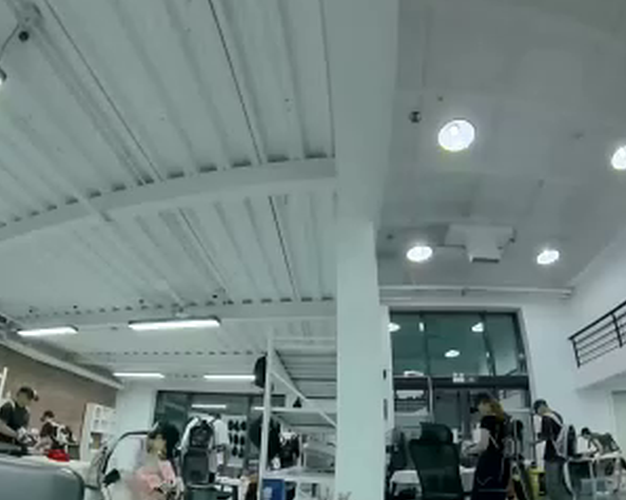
Give me the range from the camera to the spot at (41,228). (in meters) Round it.
2.2
So how far away from us is the spot at (106,309) in this picture? (in meters) Round it.
3.9
Which sits closer to the camera, the spot at (249,152) or the spot at (447,361), in this frame?
spot at (249,152)
